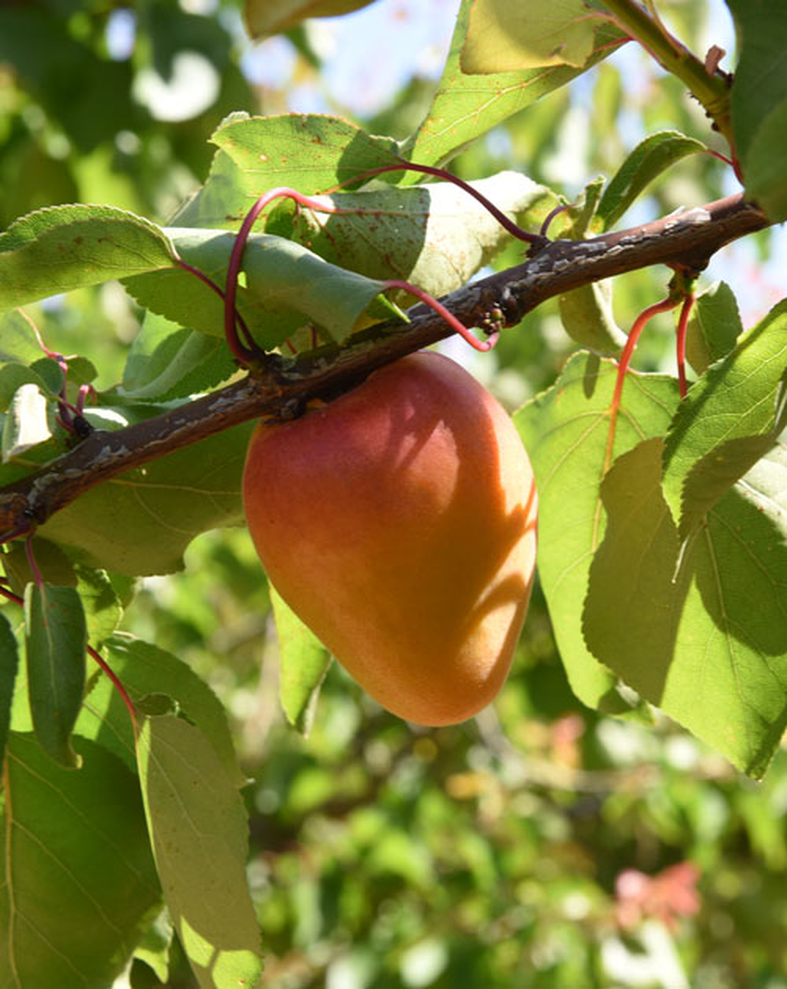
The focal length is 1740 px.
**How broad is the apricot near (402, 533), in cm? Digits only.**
5.2

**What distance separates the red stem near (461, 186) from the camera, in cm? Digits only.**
28.3

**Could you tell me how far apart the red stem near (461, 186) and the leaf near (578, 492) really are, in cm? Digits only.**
6.1

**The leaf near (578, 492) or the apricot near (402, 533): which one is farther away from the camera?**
leaf

